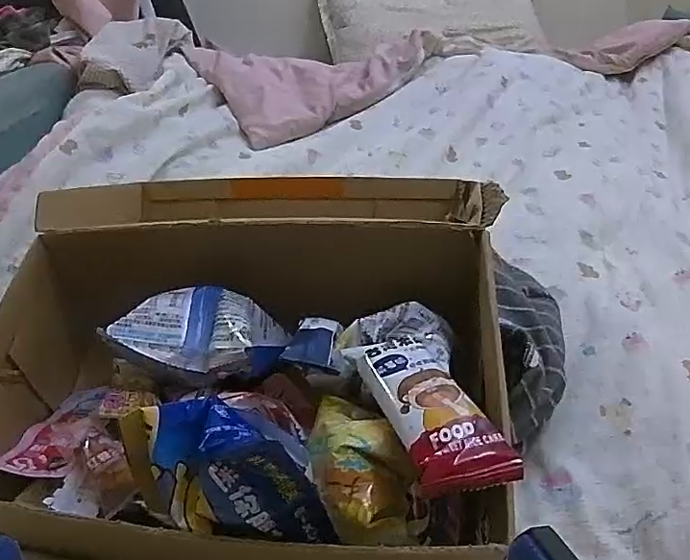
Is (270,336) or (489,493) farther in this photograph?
(270,336)

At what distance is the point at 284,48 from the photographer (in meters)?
1.644

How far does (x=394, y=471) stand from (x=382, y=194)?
0.304 metres

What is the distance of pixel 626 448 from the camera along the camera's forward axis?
0.340 m

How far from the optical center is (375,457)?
25.0 cm

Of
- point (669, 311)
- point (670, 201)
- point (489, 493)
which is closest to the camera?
point (489, 493)

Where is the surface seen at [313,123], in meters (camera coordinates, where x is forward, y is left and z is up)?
(0.907, 0.044, 0.246)

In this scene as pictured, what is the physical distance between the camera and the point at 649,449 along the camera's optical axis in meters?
0.334

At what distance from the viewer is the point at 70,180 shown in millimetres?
626

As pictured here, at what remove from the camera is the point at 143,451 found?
0.739 ft

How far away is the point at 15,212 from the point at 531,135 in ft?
2.151

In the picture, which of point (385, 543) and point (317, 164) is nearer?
point (385, 543)

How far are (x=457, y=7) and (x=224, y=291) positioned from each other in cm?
148.7

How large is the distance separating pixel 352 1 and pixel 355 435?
4.984ft

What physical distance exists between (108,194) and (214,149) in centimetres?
38.8

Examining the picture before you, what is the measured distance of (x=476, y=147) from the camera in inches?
29.15

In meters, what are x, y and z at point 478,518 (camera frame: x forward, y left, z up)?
(0.277, -0.070, -0.117)

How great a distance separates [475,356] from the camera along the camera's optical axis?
1.063 ft

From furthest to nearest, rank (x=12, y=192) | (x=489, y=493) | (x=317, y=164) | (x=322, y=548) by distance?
(x=317, y=164), (x=12, y=192), (x=489, y=493), (x=322, y=548)

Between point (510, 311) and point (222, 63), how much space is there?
2.563 ft

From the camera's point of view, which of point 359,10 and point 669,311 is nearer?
point 669,311

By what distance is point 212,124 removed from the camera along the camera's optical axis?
86.1 centimetres

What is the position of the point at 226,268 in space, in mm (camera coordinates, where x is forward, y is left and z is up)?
(363, 73, 8)
